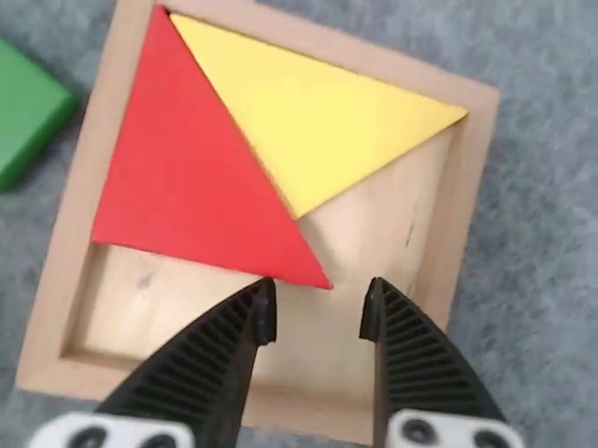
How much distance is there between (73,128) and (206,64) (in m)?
0.045

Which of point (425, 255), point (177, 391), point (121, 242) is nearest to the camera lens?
point (177, 391)

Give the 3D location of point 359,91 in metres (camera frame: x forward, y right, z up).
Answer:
(0.142, 0.022, 0.043)

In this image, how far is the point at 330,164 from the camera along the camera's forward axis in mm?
141

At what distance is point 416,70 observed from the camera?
0.145 meters

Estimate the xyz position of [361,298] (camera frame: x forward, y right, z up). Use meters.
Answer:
(0.148, 0.023, -0.028)

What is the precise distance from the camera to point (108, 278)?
0.131 meters

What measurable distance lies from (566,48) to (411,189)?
0.085 m

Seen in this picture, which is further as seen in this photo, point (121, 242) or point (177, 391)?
point (121, 242)

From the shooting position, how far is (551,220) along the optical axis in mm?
163

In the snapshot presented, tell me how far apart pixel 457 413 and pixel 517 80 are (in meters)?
0.130

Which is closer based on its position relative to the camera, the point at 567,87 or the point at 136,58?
the point at 136,58

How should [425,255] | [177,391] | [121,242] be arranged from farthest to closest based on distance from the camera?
[425,255] > [121,242] > [177,391]

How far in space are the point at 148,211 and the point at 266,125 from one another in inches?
1.81

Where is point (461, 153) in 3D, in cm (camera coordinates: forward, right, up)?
(14.9, 5.8, 2.3)

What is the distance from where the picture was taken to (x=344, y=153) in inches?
5.57

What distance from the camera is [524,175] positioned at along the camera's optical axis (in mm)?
160

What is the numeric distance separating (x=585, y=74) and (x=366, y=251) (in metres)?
0.112

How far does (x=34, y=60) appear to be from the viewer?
129 mm

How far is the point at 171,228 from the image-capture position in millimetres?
129

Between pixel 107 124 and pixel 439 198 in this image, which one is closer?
pixel 107 124

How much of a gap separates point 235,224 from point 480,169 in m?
0.088

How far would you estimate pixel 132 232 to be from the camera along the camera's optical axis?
0.127 m
